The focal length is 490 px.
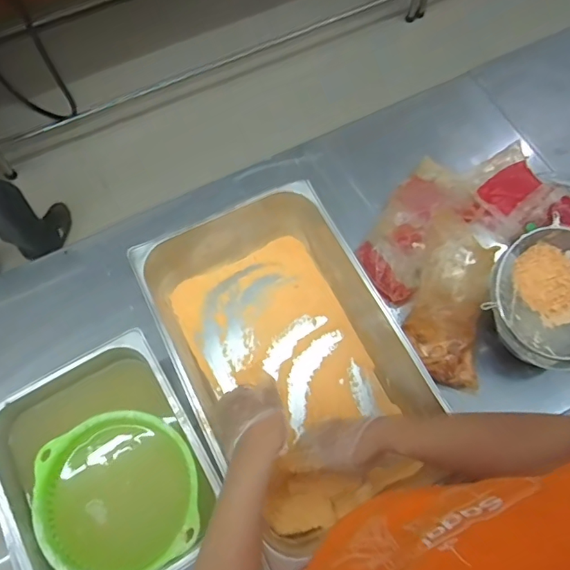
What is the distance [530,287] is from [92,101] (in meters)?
2.197

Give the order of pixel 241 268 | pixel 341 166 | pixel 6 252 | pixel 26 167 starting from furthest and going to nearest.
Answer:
pixel 26 167 → pixel 6 252 → pixel 341 166 → pixel 241 268

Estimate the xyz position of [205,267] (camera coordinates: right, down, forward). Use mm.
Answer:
(-148, -33, 911)

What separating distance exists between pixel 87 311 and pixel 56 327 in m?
0.061

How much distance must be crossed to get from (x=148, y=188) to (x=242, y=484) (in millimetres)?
2088

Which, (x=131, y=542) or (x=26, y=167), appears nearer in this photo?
(x=131, y=542)

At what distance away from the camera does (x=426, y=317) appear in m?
0.853

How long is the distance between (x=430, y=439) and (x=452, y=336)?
0.254 m

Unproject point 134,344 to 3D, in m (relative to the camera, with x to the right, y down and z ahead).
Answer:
(-0.224, 0.088, 0.726)

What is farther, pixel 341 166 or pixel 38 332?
pixel 341 166

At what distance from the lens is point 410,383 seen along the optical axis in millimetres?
742

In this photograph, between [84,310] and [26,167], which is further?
[26,167]

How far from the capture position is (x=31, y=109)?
7.033ft

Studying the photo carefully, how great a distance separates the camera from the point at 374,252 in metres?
0.915

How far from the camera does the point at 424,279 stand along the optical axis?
2.882ft

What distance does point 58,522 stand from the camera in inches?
26.48

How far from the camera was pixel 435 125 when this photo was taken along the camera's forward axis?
1097 mm

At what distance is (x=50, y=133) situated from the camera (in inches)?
82.05

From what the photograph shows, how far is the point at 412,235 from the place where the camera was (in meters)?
0.933

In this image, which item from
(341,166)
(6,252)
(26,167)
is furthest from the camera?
(26,167)

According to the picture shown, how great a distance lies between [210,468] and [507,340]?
0.509 metres

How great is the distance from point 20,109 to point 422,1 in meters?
1.896

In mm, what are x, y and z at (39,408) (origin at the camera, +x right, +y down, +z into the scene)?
(-375, 189, 742)
